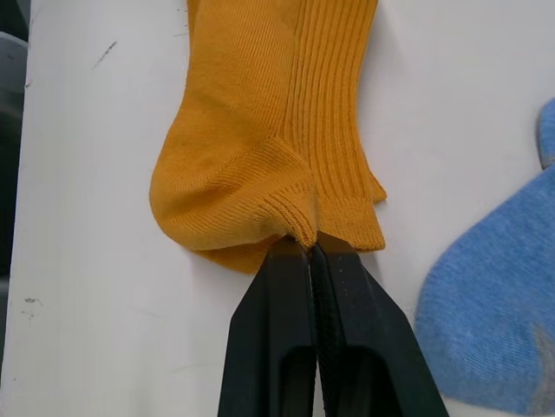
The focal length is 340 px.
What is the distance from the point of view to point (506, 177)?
0.535ft

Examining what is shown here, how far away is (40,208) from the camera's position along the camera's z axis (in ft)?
0.521

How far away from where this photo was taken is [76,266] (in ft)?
0.500

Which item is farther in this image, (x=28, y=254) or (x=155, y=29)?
(x=155, y=29)

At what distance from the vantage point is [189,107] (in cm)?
14.1

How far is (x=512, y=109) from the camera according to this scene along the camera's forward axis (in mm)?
173

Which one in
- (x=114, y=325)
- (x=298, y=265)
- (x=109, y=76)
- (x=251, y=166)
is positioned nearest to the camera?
(x=298, y=265)

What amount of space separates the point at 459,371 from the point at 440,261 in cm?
4.4

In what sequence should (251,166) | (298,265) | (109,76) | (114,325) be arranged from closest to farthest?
(298,265)
(251,166)
(114,325)
(109,76)

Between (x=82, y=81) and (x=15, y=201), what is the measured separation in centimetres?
7.0

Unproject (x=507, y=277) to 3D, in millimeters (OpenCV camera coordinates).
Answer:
(101, 30, 146)

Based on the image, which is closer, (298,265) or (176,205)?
(298,265)

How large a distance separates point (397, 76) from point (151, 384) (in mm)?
187

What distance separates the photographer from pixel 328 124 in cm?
14.9

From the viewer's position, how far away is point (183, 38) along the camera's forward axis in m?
0.183

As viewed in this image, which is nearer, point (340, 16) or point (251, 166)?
point (251, 166)

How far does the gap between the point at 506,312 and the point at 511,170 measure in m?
0.069

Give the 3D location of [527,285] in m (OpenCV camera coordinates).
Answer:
(0.108, 0.033, 0.144)

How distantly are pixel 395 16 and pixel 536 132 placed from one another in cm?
9.6

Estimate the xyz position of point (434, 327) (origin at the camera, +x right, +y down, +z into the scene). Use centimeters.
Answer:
(6.6, 5.0, 14.0)

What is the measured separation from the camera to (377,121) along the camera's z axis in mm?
168

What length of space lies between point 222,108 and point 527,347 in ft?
0.506

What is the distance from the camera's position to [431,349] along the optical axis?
136mm
